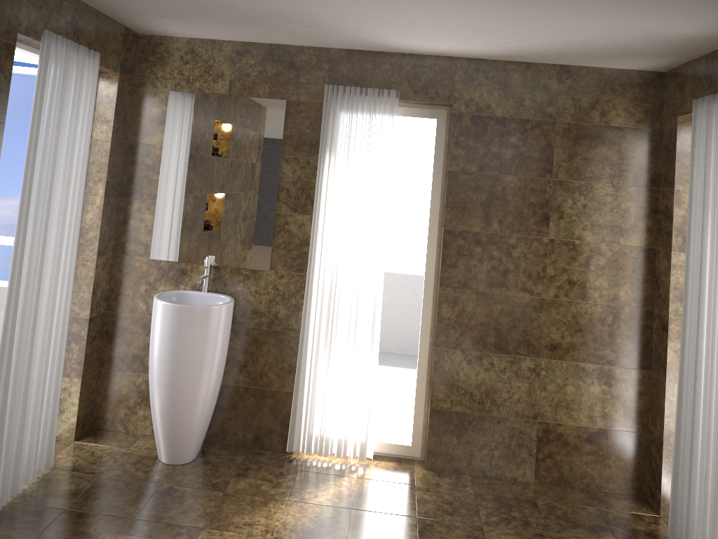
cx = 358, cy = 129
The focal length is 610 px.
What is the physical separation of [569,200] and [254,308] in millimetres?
2041

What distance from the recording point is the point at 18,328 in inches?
113

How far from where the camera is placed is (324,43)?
3780 millimetres

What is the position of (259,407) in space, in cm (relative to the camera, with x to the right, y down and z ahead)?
(-61, 169, 370)

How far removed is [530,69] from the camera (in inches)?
149

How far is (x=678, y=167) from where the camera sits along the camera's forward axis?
3.46 metres

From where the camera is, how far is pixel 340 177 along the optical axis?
375cm

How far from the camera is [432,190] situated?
3849mm

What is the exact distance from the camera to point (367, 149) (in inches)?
148

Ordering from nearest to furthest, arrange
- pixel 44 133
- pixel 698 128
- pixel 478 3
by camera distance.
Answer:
pixel 478 3 < pixel 44 133 < pixel 698 128

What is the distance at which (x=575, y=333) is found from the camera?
361 centimetres

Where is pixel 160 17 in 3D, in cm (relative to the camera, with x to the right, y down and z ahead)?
(-113, -65, 347)

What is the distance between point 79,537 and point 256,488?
88 cm

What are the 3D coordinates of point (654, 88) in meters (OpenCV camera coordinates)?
(1.81, -0.26, 3.71)

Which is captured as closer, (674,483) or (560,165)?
(674,483)

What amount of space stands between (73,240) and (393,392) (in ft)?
9.65

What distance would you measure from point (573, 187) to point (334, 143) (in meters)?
1.49

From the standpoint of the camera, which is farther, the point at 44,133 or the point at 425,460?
the point at 425,460

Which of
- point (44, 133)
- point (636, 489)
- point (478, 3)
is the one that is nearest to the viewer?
point (478, 3)

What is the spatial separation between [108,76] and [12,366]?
170 centimetres

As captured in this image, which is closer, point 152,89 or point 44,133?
point 44,133

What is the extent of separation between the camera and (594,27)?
291 centimetres

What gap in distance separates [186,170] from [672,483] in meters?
3.19
